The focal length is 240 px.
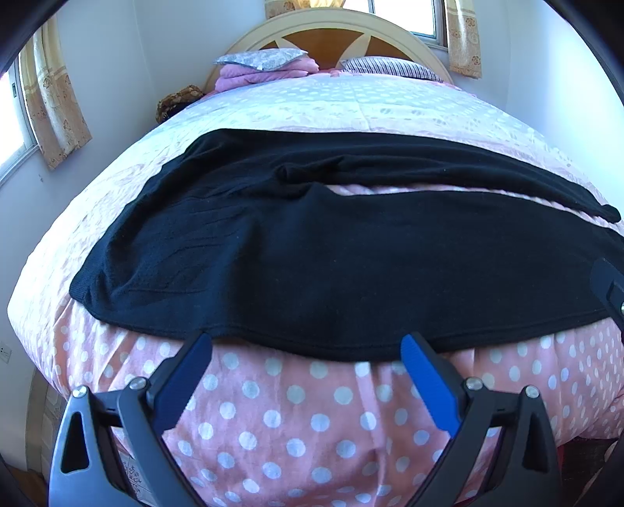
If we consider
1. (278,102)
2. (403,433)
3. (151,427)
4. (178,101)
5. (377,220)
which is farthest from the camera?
(178,101)

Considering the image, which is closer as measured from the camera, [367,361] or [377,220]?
[367,361]

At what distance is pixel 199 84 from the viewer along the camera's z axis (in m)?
1.308

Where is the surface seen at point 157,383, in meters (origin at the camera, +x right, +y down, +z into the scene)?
(-0.051, 0.041, 0.064)

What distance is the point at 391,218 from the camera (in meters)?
0.168

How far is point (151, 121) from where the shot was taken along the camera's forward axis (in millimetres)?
1325

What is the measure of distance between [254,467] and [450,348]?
0.391 feet

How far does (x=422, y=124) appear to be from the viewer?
0.337 m

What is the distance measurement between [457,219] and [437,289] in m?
0.070

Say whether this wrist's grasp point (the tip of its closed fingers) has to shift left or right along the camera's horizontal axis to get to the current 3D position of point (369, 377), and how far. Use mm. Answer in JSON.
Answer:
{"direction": "right", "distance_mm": 34}

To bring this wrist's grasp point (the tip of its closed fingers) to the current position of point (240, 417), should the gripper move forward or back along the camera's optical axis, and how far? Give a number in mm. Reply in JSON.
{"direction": "back", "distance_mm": 28}

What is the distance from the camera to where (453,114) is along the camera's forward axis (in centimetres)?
41.4

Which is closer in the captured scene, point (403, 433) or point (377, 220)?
point (403, 433)

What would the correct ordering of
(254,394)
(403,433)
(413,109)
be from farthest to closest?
(413,109)
(254,394)
(403,433)

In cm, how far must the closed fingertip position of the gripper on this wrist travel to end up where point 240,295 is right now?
4.1

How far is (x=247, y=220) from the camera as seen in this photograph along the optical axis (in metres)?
0.185

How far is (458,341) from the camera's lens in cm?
10.6

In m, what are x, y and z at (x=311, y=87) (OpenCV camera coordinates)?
(0.026, -0.645, 0.685)

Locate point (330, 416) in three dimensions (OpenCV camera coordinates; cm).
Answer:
(1.3, 7.4, 10.0)

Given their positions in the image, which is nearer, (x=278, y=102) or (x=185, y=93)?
(x=278, y=102)

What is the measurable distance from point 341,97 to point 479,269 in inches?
23.23

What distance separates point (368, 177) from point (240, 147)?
17.7 centimetres

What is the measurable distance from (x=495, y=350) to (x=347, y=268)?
109 mm

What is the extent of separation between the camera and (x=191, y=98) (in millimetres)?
1190

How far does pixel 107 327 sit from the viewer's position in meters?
0.140

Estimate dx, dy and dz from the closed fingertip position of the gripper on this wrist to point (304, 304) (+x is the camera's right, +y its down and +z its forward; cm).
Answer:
(0.0, -1.3, 0.3)

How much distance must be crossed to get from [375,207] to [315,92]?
65.1 centimetres
